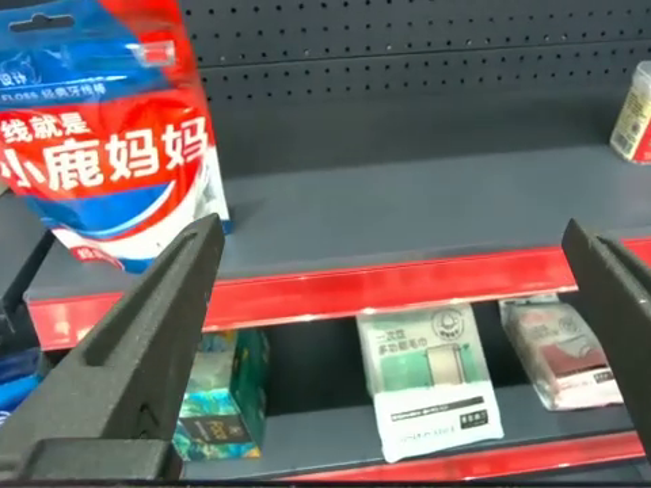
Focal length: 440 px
Q1. Does the spot at pixel (6, 232) appear closer to the camera than the spot at pixel (311, 384) in this picture? True or false?
A1. true

Q2. The spot at pixel (163, 176) — depth? Round it. Don't use digits.
A2. thirty-three centimetres

Q3. distance camera the spot at pixel (217, 340)
Round it. Don't use digits.
A3. sixty centimetres

Q4. Range to the spot at pixel (396, 376)? Round it. Don't use digits.
A4. sixty-six centimetres

